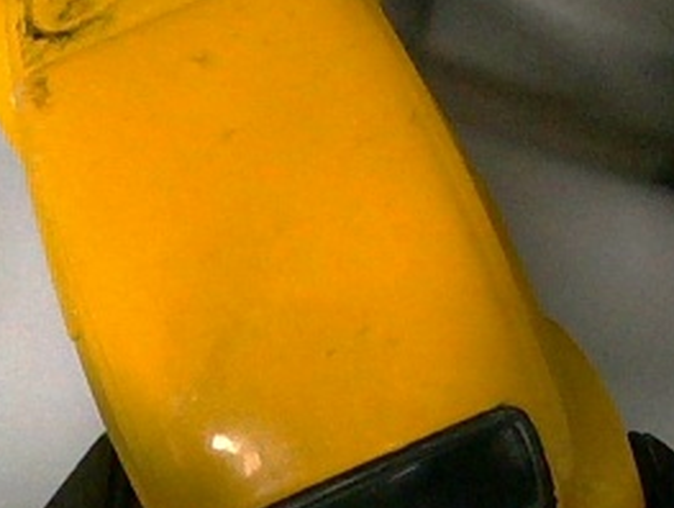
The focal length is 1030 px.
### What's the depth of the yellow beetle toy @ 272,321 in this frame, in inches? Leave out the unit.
2.9

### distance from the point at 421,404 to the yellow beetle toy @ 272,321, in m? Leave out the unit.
0.012

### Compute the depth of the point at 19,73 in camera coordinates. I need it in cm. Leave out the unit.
8.3

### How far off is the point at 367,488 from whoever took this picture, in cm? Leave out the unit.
7.3

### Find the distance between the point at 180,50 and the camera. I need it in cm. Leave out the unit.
8.0

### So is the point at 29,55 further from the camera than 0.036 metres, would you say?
Yes

